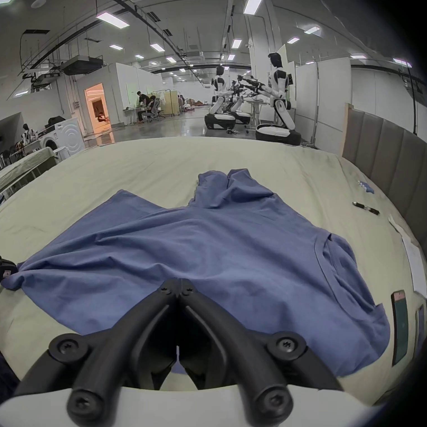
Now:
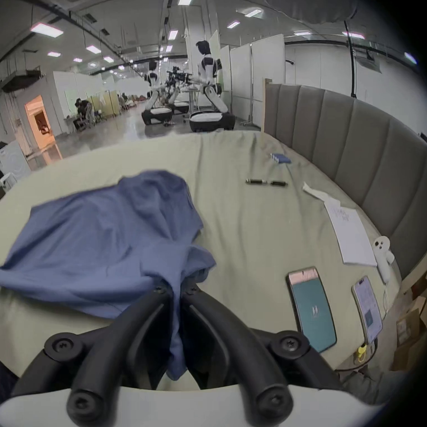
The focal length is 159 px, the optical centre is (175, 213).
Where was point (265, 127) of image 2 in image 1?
[344, 152]
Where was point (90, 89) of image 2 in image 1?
[151, 86]
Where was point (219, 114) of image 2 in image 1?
[287, 131]
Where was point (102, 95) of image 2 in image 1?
[163, 94]
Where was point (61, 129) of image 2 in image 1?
[119, 119]
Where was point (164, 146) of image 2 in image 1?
[259, 148]
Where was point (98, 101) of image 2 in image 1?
[159, 99]
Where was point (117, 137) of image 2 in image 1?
[178, 136]
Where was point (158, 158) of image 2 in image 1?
[261, 159]
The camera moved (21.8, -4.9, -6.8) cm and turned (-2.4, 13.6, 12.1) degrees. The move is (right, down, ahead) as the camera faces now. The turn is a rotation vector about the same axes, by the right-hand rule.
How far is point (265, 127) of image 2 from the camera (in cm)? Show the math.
In image 1: (344, 152)
Lens distortion: too large to triangulate
Depth ≈ 84.5 cm
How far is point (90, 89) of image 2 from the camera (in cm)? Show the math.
In image 1: (151, 86)
Lens distortion: too large to triangulate
Depth ≈ 512.6 cm
